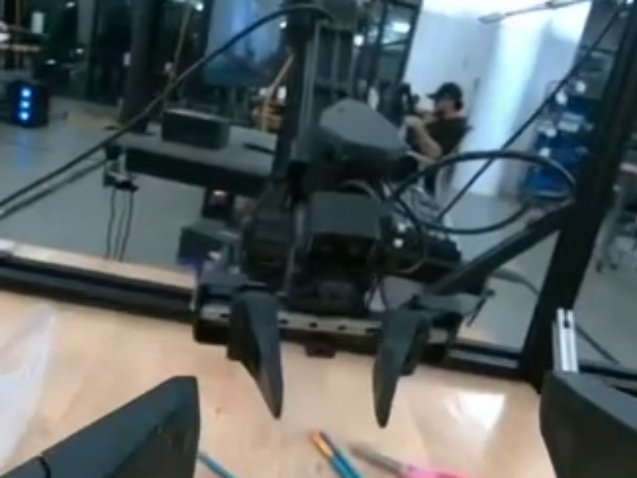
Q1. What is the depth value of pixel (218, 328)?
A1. 17.2 inches

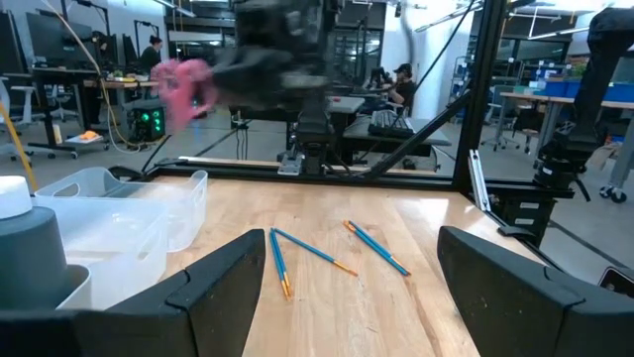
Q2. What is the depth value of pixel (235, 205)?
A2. 24.4 inches

